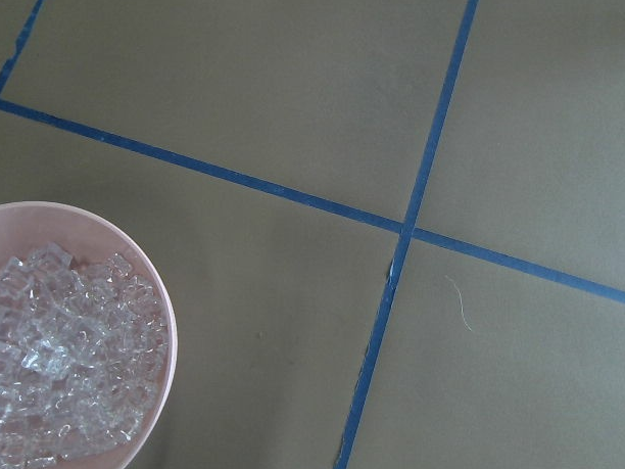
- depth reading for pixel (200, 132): 43.4 centimeters.
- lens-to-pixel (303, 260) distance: 41.2 centimeters.
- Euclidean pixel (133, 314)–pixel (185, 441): 11.3 centimeters.
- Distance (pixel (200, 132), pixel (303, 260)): 15.2 centimeters.
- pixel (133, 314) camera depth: 36.4 centimeters.
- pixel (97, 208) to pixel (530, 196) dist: 38.7 centimeters.
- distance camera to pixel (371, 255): 41.3 centimeters.
